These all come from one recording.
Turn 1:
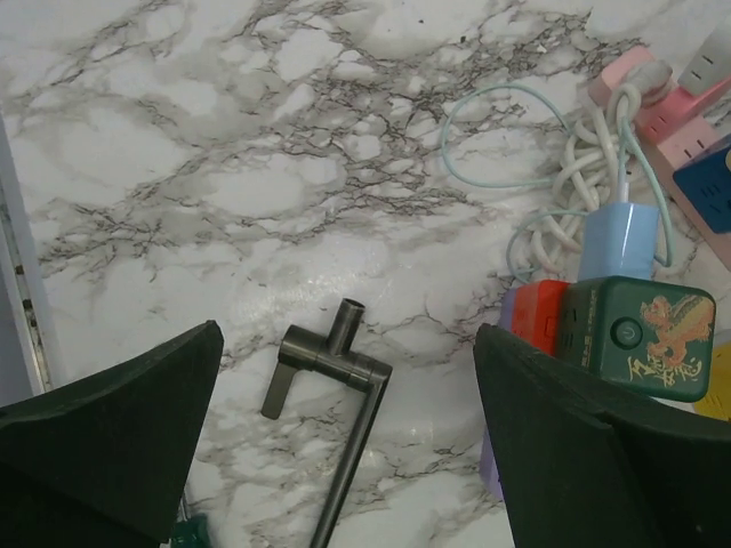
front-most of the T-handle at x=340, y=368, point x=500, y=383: point x=500, y=383
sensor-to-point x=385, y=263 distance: 36.9cm
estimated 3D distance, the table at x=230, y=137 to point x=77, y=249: 15.9cm
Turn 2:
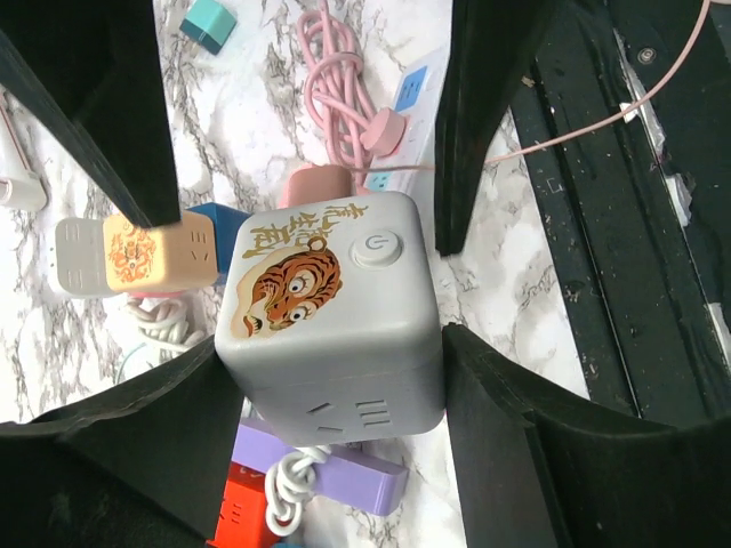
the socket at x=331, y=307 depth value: 10.8cm
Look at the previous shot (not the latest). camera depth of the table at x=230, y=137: 37.7cm
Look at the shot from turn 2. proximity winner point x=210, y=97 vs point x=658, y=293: point x=658, y=293
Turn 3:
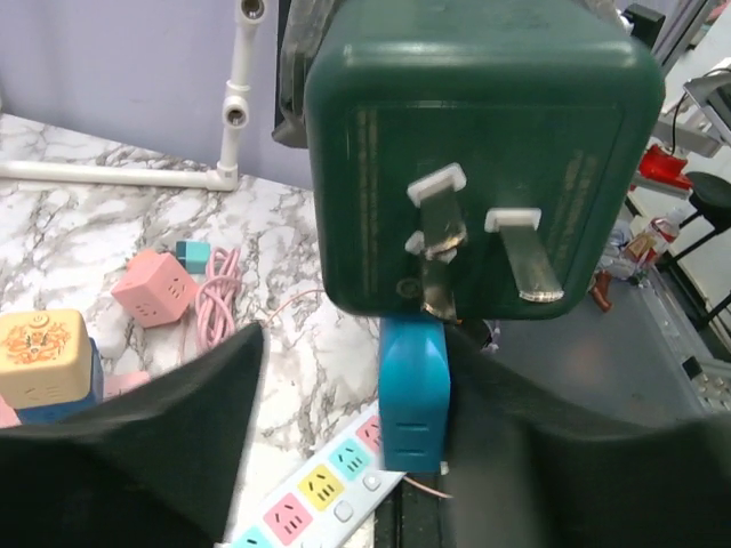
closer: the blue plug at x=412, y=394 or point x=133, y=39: the blue plug at x=412, y=394
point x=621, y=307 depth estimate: 82.8cm
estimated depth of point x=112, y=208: 66.4cm
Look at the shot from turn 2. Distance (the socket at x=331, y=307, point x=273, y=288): 1.8cm
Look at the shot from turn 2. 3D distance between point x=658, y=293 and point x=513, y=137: 16.5cm
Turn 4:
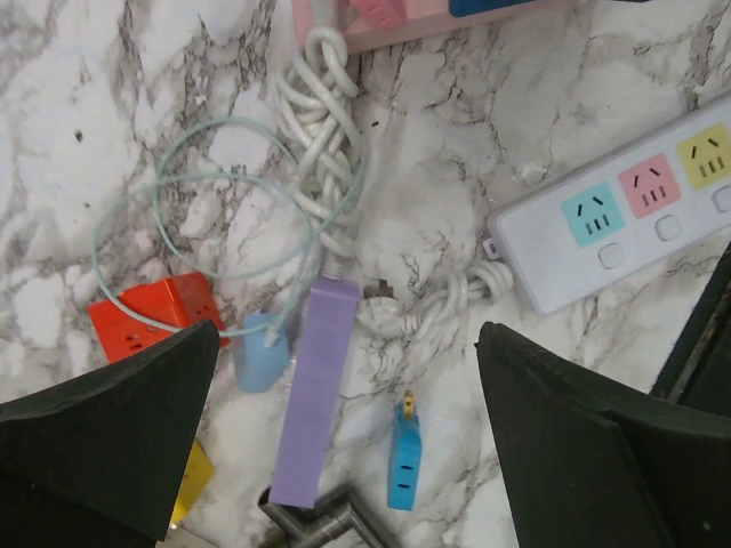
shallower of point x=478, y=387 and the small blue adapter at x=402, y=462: the small blue adapter at x=402, y=462
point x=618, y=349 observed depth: 33.9cm
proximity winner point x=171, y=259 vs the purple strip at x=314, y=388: the purple strip at x=314, y=388
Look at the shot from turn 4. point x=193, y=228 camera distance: 33.3cm
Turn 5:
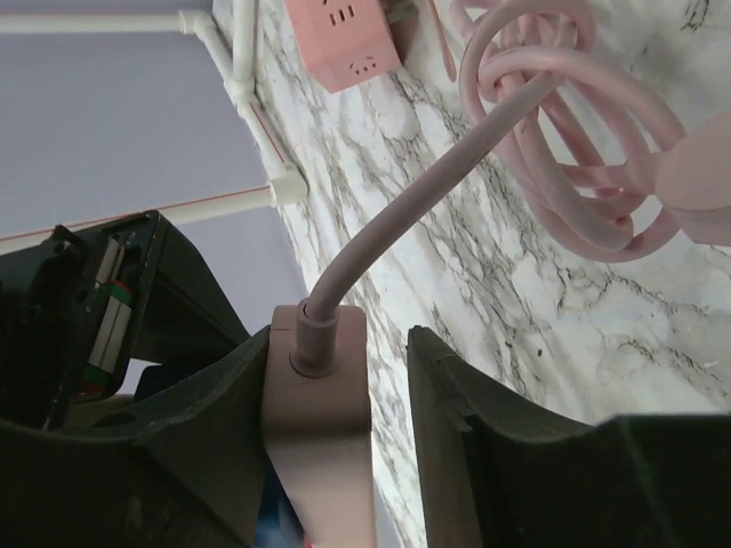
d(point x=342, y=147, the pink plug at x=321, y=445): 38.7cm
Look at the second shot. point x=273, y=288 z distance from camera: 11.6cm
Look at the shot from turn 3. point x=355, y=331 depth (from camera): 62.1cm
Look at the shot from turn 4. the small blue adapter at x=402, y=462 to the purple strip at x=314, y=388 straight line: 7.3cm
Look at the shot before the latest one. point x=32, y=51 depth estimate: 32.1cm
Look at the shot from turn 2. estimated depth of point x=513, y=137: 37.2cm
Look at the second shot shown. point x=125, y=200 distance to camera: 12.5cm
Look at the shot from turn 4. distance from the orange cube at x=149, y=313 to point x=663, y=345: 36.8cm
